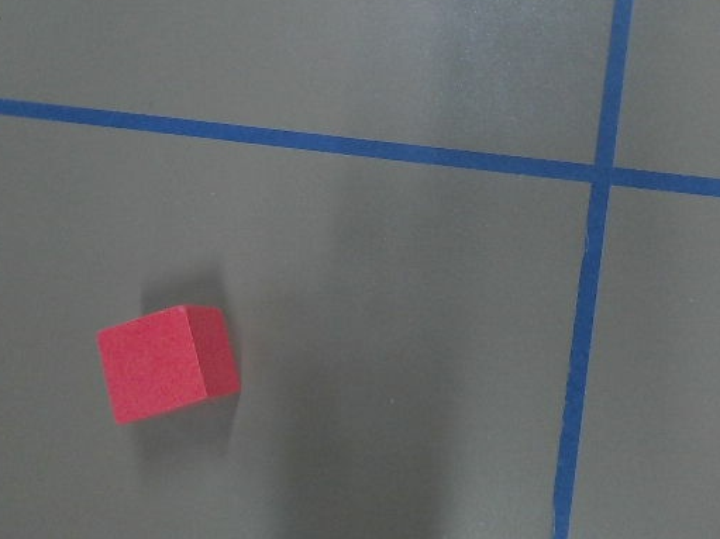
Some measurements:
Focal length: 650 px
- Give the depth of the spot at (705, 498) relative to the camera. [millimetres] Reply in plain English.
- From where the picture was taken, the spot at (705, 498) is about 329 mm away.
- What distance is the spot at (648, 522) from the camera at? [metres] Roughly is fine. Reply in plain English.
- The spot at (648, 522) sits 0.33 m from the camera.
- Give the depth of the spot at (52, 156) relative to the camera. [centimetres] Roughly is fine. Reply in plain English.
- From where the picture was taken, the spot at (52, 156) is about 41 cm away.
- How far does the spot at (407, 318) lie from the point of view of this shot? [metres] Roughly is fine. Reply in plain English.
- From where the picture was taken, the spot at (407, 318) is about 0.36 m away.
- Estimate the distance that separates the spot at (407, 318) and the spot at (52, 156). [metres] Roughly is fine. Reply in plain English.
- Between the spot at (407, 318) and the spot at (52, 156), the distance is 0.24 m.
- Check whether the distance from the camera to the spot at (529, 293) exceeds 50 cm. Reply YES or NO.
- NO
